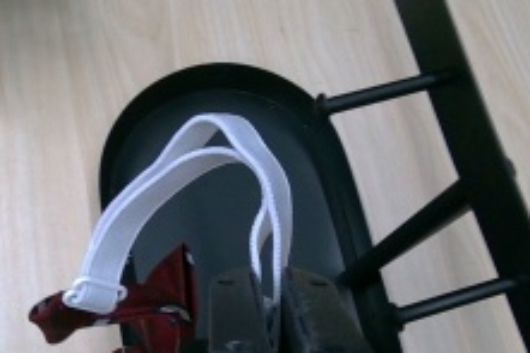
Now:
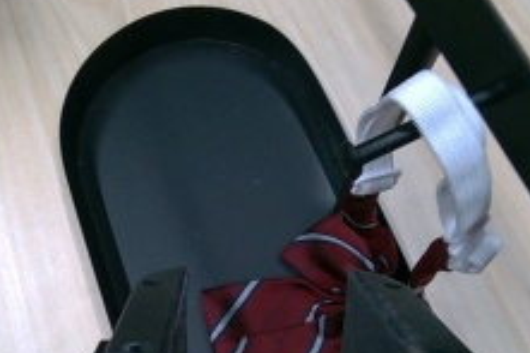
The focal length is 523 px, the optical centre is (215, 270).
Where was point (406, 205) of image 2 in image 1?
[406, 281]
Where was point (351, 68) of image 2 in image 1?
[375, 144]
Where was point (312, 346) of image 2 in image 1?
out of view
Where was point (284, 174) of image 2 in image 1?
[301, 235]
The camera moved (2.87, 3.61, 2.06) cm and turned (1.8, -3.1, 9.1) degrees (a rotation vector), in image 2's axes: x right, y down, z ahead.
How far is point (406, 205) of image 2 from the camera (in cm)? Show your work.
Same point in image 1: (406, 281)
Lens distortion: small
Without the rotation = (406, 281) rotated by (-1.8, 3.1, -9.1) degrees = (439, 264)
Parallax in y = 264 - 205 = 59 px
Pixels from centre = 264 - 270 = -6 px
Depth = (focal length * move down - pixels from centre * move ahead) / parallax = (523 * 3.61 - (-6) * 2.06) / 59 = (1888.03 - (-12.36)) / 59 = 1900.39 / 59 = 32.2 cm
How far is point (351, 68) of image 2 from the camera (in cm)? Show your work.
Same point in image 1: (375, 144)
Lens distortion: small
Without the rotation = (375, 144) rotated by (-1.8, 3.1, -9.1) degrees = (384, 133)
Parallax in y = 133 - 68 = 65 px
Pixels from centre = 133 - 270 = -137 px
Depth = (focal length * move down - pixels from centre * move ahead) / parallax = (523 * 3.61 - (-137) * 2.06) / 65 = (1888.03 - (-282.22)) / 65 = 2170.25 / 65 = 33.4 cm
